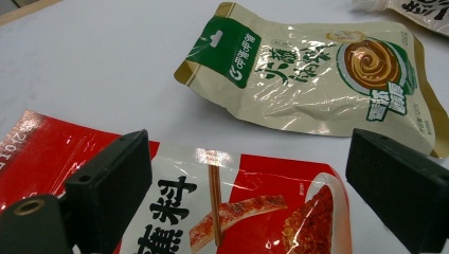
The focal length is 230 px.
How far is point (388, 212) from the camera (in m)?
0.074
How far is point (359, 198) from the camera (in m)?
0.130
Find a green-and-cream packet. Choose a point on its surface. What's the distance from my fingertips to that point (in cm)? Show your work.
Where the fingertips would meet: pixel (245, 140), depth ≈ 11.2 cm
Green-and-cream packet: pixel (312, 79), depth ≈ 16.5 cm
Forward = object depth − fingertip depth = 16.5 − 11.2 = 5.3 cm
Right of the fingertips ≈ 5.4 cm
Down from the fingertips ≈ -4.0 cm
Distance = √(forward² + right² + down²) = √(5.3² + 5.4² + (-4.0)²) = 8.6 cm
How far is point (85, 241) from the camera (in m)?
0.062
